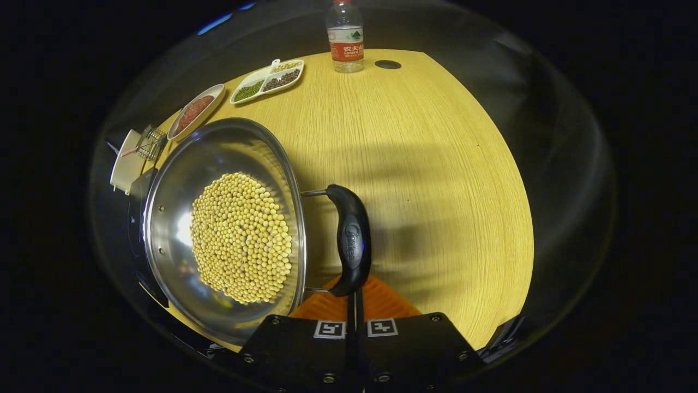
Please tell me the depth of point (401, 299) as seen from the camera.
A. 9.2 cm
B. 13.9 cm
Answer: A
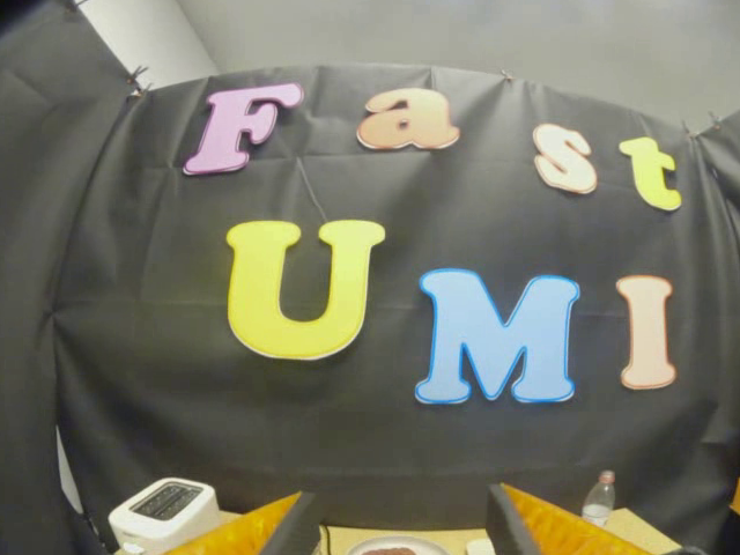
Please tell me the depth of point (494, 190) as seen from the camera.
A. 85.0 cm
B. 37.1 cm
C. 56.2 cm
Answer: A
